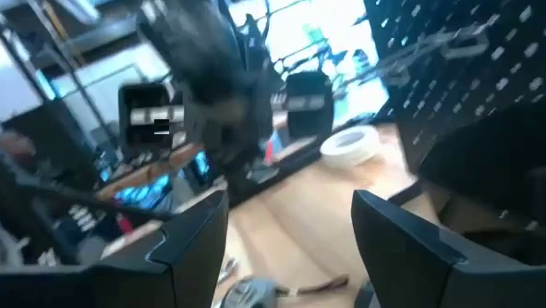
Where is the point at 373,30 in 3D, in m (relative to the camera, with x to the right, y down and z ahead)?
(0.123, -0.150, 0.364)

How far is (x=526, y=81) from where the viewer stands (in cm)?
23.2

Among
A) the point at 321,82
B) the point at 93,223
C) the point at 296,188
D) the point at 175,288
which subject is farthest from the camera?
the point at 93,223

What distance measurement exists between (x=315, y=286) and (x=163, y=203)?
1726 mm

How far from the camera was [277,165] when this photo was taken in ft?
2.287

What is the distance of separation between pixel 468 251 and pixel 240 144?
0.205 metres

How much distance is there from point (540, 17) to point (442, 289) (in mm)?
243

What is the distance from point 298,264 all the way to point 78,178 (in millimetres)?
1872

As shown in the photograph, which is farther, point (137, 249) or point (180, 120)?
point (180, 120)

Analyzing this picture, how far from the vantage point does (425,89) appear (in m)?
0.332

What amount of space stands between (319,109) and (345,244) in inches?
8.35

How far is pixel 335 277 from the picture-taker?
1.159 ft

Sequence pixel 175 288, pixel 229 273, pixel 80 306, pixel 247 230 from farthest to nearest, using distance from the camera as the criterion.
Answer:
1. pixel 247 230
2. pixel 229 273
3. pixel 175 288
4. pixel 80 306

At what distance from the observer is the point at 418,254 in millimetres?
69

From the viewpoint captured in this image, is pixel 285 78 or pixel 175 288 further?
pixel 285 78

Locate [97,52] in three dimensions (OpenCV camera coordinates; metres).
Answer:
(-2.308, -1.336, 3.885)

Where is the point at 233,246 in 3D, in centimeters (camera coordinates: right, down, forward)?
(-6.7, 15.5, 50.7)

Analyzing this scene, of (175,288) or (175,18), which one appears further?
(175,18)

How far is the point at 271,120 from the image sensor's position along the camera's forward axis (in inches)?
10.09

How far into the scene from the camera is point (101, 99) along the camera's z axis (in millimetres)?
3880

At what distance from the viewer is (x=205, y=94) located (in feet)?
0.809

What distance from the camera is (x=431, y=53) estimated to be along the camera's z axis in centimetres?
30.2

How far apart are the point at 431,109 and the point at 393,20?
0.108 meters
